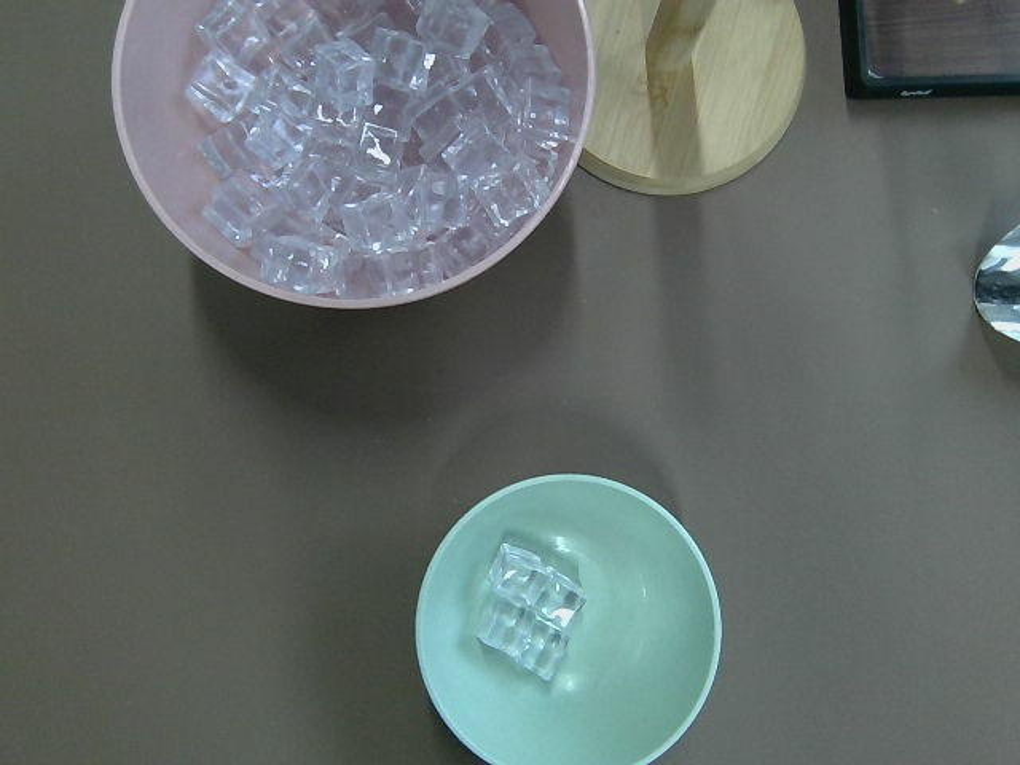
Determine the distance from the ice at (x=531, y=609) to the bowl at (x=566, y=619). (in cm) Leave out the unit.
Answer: 1.8
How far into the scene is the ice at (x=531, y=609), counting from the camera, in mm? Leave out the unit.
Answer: 373
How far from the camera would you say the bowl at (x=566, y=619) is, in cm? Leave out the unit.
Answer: 37.3
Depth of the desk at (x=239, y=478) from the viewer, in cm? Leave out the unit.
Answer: 38.7
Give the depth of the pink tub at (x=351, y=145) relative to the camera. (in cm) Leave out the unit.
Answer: 35.3
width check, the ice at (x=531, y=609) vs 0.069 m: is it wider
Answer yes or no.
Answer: No.
